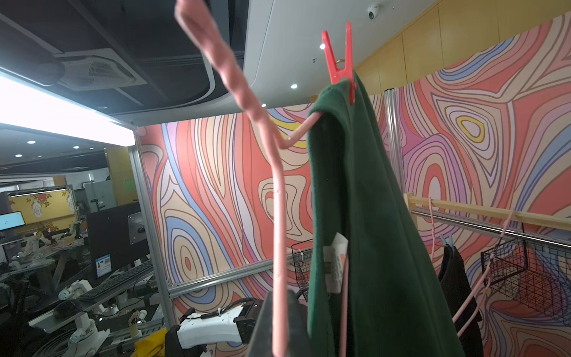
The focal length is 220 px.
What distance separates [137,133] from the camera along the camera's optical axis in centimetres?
71.2

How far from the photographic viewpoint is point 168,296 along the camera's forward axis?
2.515ft

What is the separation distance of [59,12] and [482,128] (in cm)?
293.5

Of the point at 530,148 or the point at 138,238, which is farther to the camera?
the point at 138,238

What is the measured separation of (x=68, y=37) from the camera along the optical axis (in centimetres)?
196.5

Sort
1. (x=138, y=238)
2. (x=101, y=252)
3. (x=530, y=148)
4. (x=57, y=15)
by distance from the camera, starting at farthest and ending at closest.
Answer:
(x=57, y=15)
(x=138, y=238)
(x=101, y=252)
(x=530, y=148)

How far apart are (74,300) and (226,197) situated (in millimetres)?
608

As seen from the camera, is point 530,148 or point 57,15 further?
point 57,15

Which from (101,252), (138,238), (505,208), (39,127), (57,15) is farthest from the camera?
(57,15)

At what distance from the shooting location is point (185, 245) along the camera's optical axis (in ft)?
2.586

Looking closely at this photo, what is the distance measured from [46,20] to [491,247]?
10.665 feet

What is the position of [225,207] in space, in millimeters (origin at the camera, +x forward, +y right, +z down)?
(811, -229, 100)

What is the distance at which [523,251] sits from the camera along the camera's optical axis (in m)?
0.609

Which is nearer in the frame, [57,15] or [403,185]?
[403,185]

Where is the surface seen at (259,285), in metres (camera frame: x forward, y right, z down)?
(0.878, -0.108, 0.404)

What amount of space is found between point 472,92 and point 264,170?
715mm

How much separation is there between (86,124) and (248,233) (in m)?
0.571

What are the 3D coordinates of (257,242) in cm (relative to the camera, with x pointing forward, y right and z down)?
(85.9, -11.2, 23.8)

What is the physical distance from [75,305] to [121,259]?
0.173m

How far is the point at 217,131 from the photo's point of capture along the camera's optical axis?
782mm

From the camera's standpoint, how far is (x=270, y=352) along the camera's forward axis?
6.1cm

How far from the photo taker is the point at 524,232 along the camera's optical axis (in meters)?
0.604

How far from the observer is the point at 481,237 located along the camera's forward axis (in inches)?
28.17
